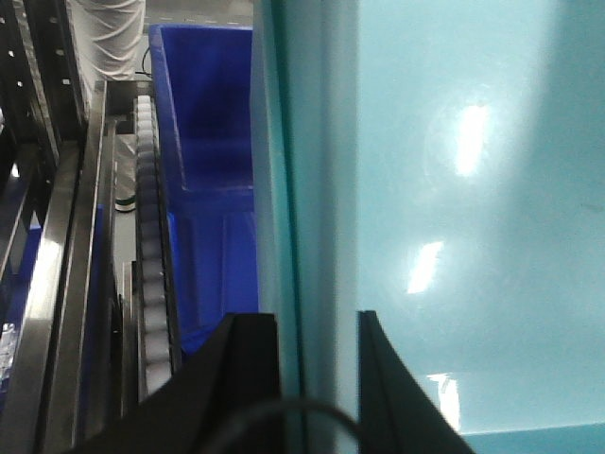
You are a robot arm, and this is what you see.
Q1. What distance is the pale blue bin located at (454, 189) from the camera at? Tell me briefly.
A1. Roughly 18.1 centimetres from the viewpoint.

Q2. How much more distant from the viewpoint is the point at (67, 183) than the point at (294, 435)? Tell me briefly.
A2. Approximately 52.5 centimetres.

Q3. The point at (294, 435) from the pale blue bin located at (454, 189), distance? Tell me briefly.
A3. Looks like 11.9 centimetres.

Q4. what's the real distance the point at (48, 30) to the point at (67, 183)
Tell me briefly.
A4. I'd say 22.8 centimetres.

Q5. distance from camera to the point at (48, 30)? Tell me briefly.
A5. About 66.3 centimetres from the camera.

